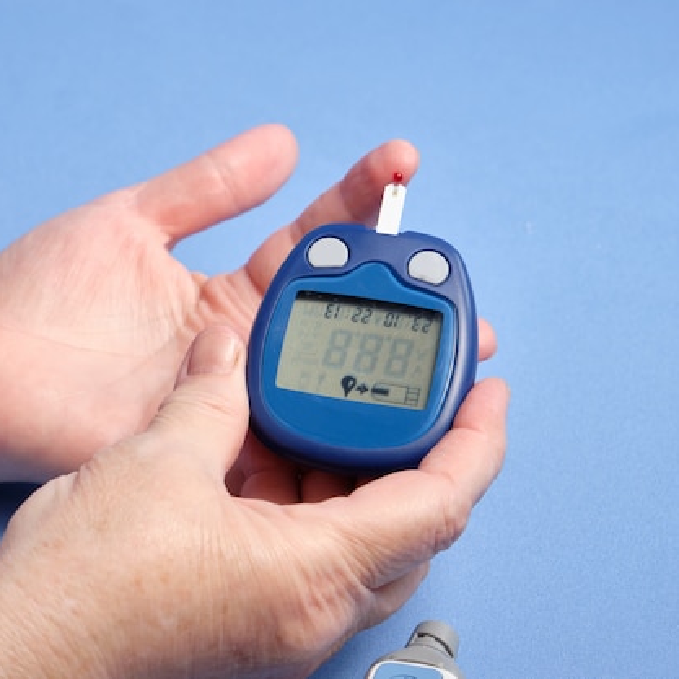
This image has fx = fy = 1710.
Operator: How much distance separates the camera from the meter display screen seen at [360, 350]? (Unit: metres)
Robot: approx. 0.493 metres
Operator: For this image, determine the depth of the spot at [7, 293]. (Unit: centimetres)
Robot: approx. 55.0 centimetres
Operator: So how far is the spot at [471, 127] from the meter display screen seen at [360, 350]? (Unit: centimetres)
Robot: approx. 25.5 centimetres
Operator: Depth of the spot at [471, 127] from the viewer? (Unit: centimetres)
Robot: approx. 72.3 centimetres
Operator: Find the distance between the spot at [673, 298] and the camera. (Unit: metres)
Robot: approx. 0.640 metres
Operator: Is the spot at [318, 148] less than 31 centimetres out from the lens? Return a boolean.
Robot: false
